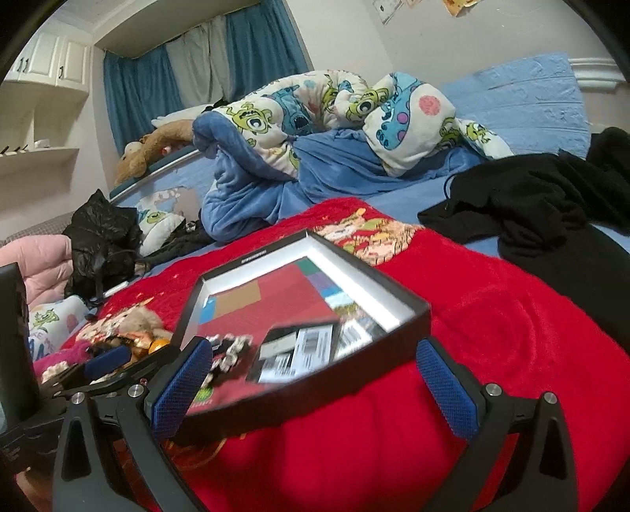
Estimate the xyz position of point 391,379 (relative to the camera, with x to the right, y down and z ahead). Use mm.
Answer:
(51, 74, 143)

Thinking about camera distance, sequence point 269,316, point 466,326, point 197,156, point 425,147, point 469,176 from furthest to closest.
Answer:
point 197,156 → point 425,147 → point 469,176 → point 269,316 → point 466,326

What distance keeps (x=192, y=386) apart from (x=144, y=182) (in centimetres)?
151.5

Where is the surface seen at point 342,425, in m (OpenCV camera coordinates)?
(0.018, 0.096, 0.125)

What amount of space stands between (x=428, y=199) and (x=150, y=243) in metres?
1.224

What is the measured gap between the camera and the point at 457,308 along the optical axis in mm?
167

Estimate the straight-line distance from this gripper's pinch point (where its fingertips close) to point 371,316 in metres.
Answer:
0.088

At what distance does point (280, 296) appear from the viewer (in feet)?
0.974

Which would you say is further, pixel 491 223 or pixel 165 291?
pixel 165 291

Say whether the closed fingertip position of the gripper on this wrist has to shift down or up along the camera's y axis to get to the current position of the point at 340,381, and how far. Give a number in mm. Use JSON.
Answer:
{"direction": "down", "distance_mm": 33}

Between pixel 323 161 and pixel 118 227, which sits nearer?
pixel 323 161

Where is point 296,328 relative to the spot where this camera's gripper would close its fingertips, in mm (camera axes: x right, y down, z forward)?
(-16, 18, 82)

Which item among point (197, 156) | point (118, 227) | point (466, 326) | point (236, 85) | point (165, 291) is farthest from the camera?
point (236, 85)

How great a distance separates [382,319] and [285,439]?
0.396 ft

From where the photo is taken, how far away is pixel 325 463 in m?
0.103

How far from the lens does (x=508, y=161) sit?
0.284m

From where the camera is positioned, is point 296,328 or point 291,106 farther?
point 291,106

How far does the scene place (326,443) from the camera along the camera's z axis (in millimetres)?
116

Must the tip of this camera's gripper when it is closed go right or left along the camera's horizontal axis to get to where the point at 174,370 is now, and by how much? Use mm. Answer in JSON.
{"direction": "left", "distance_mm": 55}

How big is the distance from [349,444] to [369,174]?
2.680 feet

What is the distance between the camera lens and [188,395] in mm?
78

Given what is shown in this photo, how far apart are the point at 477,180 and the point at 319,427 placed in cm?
44.7

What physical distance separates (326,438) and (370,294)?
0.456 ft

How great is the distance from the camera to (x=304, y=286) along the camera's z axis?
298mm

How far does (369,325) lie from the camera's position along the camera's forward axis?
0.628 ft

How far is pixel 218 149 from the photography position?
2.601ft

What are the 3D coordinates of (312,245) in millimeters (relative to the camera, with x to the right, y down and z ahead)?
(-2, -36, 398)
